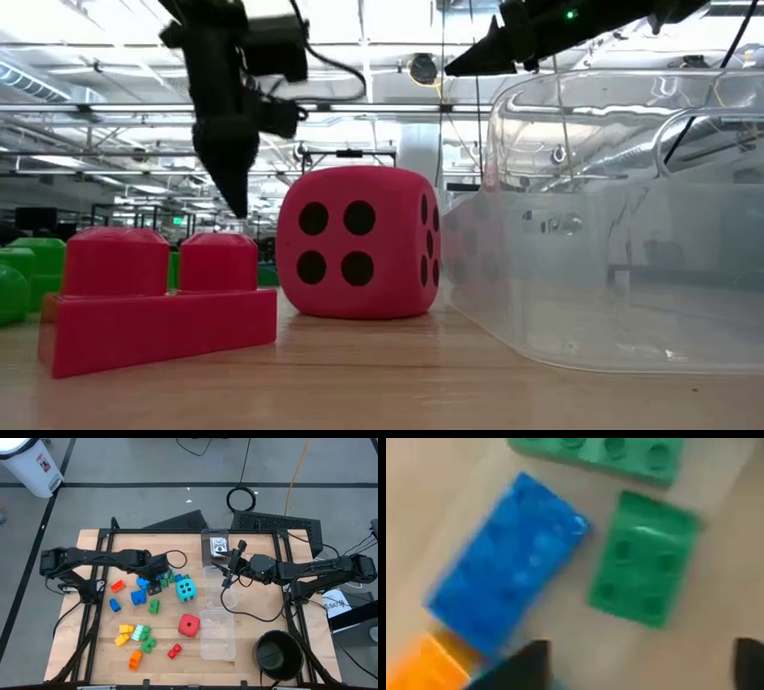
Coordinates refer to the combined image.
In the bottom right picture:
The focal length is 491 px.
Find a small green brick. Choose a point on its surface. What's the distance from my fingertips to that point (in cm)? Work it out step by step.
Where the fingertips would meet: at (639, 654), depth ≈ 11.0 cm
Small green brick: at (639, 556), depth ≈ 18.1 cm
Forward = object depth − fingertip depth = 18.1 − 11.0 = 7.1 cm
Right of the fingertips ≈ 0.7 cm
Down from the fingertips ≈ -2.4 cm
Distance = √(forward² + right² + down²) = √(7.1² + 0.7² + (-2.4)²) = 7.5 cm
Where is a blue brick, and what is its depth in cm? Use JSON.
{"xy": [507, 565], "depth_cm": 18.2}
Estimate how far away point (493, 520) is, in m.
0.181
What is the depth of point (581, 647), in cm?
20.2
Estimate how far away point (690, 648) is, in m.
0.200
